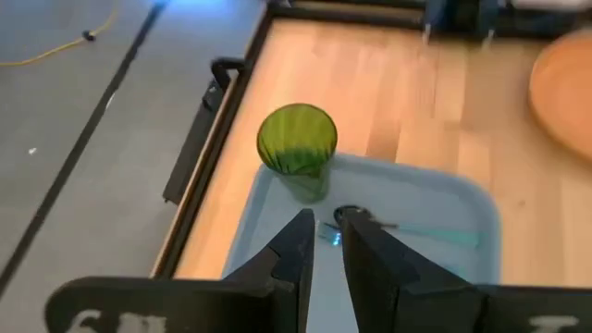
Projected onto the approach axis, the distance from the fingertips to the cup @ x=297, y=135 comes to twenty-eight centimetres.
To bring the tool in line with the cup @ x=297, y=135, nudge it left.
